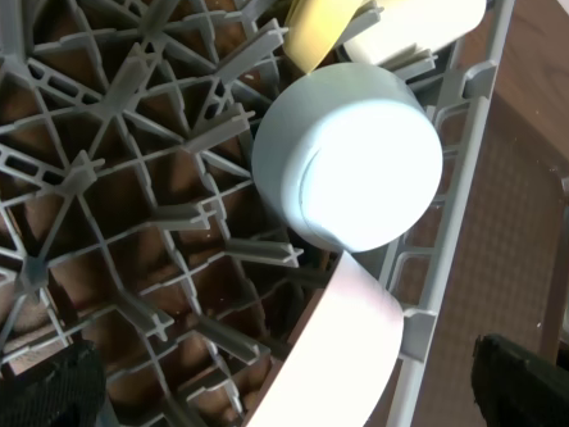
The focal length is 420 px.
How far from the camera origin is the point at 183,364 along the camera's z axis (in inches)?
11.06

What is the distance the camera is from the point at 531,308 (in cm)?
49.1

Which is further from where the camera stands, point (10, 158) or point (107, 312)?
point (107, 312)

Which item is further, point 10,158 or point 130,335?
point 130,335

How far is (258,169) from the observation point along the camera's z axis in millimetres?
257

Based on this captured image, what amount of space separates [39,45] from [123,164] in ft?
0.26

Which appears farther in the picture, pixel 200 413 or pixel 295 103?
pixel 200 413

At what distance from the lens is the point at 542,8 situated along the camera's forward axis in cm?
53.4

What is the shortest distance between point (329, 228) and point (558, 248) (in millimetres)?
430

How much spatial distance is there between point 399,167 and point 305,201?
5.6 centimetres

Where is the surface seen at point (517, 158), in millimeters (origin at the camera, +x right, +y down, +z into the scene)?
(272, -65, 485)

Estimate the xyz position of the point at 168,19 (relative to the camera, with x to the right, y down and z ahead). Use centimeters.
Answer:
(-7.5, -12.5, 26.7)

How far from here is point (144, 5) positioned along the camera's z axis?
256mm

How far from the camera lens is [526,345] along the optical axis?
0.48 m

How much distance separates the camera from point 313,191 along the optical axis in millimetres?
228

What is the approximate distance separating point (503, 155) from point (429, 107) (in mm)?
193

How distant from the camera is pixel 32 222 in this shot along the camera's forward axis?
232 mm

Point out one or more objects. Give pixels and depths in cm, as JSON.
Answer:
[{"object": "white bowl", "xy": [338, 358], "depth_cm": 19.7}]
